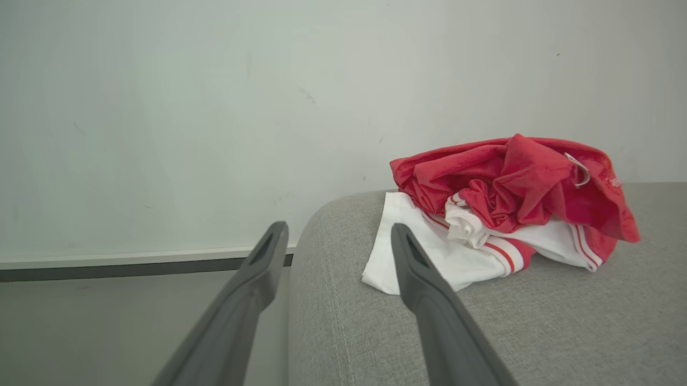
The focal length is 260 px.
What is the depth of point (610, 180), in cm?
17.1
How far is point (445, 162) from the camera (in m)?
0.231
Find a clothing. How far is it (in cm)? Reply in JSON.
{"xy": [466, 264], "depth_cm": 21.0}
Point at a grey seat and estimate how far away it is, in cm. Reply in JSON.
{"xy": [583, 327], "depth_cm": 16.8}
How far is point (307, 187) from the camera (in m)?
0.601
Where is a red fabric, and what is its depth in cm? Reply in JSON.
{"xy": [511, 175], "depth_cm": 18.7}
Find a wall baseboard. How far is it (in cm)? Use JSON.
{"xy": [146, 258], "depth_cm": 60.9}
